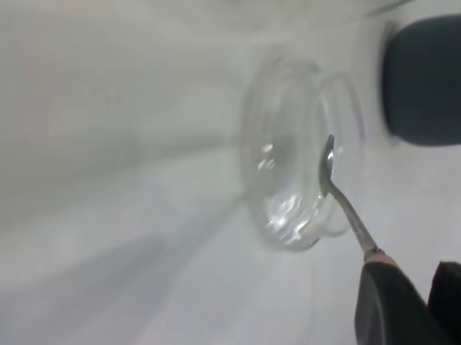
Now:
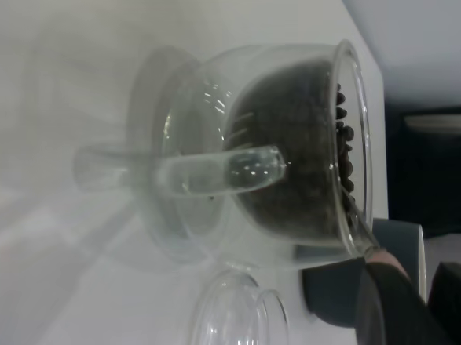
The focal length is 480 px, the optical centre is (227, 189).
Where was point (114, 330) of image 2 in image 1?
[146, 101]
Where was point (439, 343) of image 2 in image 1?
on the gripper
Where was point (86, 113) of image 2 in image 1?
out of view
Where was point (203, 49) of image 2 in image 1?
out of view
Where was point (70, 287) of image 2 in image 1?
[79, 37]
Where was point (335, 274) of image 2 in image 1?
[418, 82]
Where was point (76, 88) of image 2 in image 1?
out of view
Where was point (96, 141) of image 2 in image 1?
out of view
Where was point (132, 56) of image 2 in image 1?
out of view
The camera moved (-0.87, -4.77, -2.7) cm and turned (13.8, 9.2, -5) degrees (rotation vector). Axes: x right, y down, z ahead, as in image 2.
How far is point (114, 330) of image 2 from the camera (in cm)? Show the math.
Same point in image 1: (146, 101)
Lens distortion: small
Corrected for the turn = (146, 101) rotated by (-13.8, -9.2, 5) degrees = (69, 206)
Parallax in y = 206 − 330 = -124 px
Pixels from centre = 206 − 189 = 17 px
Depth = (focal length × move down − pixels from centre × move ahead) ÷ parallax = (480 × (-4.77) − 17 × (-2.7)) ÷ (-124) = (-2289.6 − (-45.9)) ÷ (-124) = -2243.7 ÷ (-124) = 18.1 cm
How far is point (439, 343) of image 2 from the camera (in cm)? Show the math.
Same point in image 1: it moves with the camera, so can't triangulate
Depth by eye ≈ 8.9 cm
